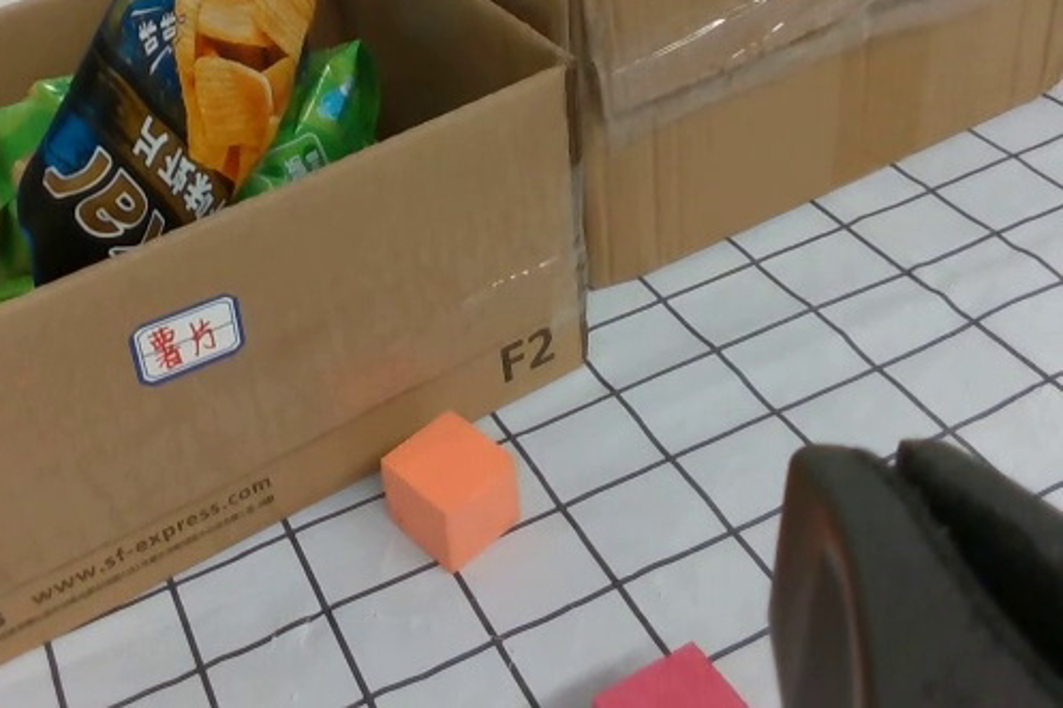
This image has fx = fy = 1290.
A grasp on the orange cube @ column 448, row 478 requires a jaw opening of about 5 cm.
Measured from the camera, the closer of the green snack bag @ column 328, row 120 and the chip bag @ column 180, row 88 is the chip bag.
